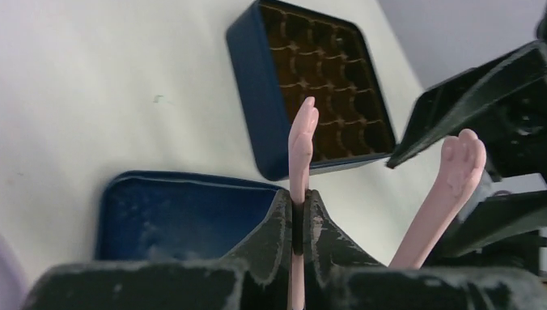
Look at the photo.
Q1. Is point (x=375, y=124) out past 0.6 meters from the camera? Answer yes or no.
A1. no

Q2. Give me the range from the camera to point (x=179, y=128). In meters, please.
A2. ~0.324 meters

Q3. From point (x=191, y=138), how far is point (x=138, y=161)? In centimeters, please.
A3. ~5.3 centimeters

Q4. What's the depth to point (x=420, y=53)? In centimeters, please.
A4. ~71.8 centimeters

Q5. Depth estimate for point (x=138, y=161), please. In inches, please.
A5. ~11.5 inches

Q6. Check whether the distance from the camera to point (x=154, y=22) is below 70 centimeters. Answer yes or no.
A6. yes

